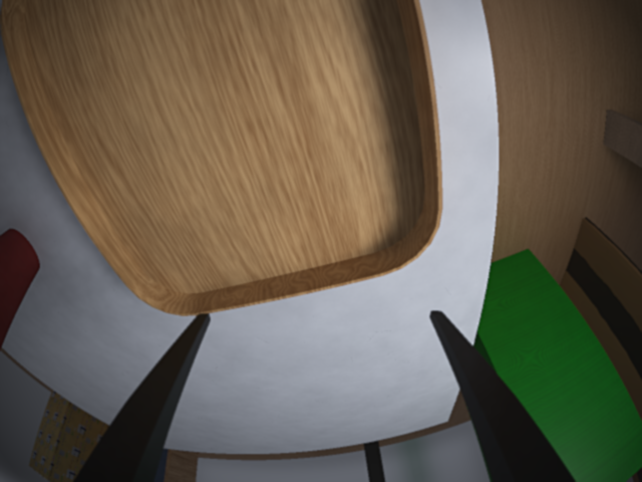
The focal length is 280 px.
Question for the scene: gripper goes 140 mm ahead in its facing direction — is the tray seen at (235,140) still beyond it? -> No
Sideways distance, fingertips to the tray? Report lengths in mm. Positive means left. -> +48
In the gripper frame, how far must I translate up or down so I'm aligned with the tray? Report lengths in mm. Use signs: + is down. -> -73
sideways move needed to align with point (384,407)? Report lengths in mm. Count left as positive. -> -115
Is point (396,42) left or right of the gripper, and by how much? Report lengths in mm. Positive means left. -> -42
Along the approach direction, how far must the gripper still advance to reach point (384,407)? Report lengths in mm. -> 165
